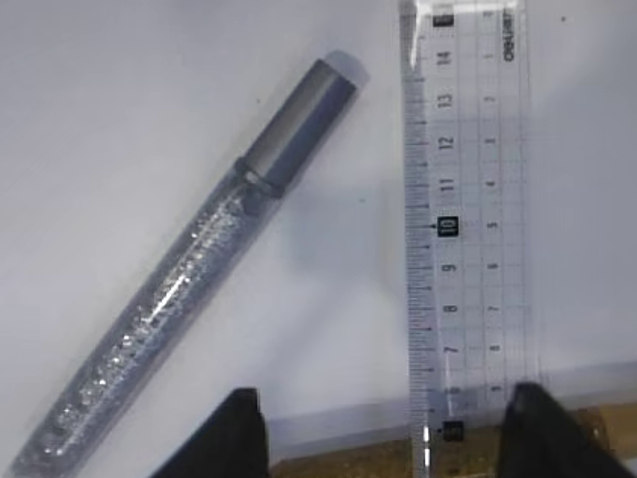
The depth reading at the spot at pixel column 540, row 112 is 17.8 cm.
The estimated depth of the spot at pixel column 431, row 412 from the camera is 18.8 cm.
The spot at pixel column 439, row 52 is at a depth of 17.8 cm.
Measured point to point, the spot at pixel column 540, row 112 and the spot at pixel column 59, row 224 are 12.3 cm apart.
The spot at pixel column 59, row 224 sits 19.4 cm from the camera.
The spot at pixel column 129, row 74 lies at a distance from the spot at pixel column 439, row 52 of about 7.5 cm.
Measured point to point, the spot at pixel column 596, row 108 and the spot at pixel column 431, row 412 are 8.6 cm apart.
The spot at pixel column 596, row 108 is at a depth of 17.6 cm.
